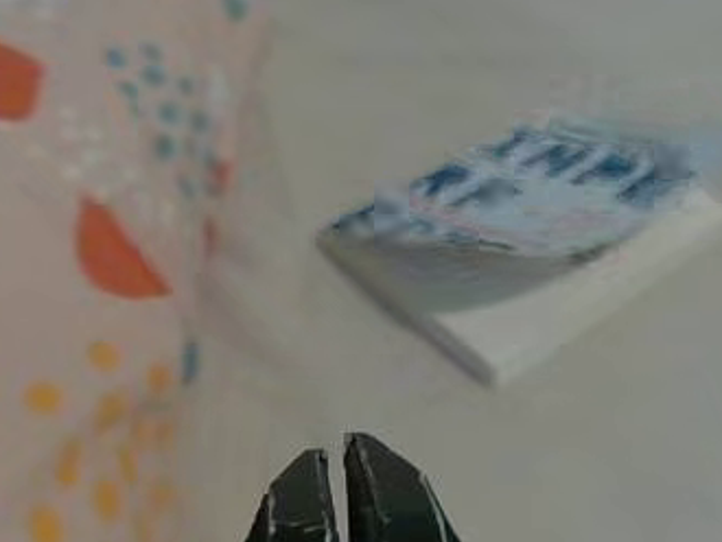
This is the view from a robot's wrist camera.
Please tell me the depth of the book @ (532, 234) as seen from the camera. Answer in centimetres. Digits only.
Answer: 48.3
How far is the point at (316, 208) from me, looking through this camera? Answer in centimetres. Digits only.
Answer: 52.2
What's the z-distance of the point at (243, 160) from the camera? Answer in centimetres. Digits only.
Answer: 55.1
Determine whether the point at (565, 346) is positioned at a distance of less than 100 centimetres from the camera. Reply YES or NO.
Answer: YES
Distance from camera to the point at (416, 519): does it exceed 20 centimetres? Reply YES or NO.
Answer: NO
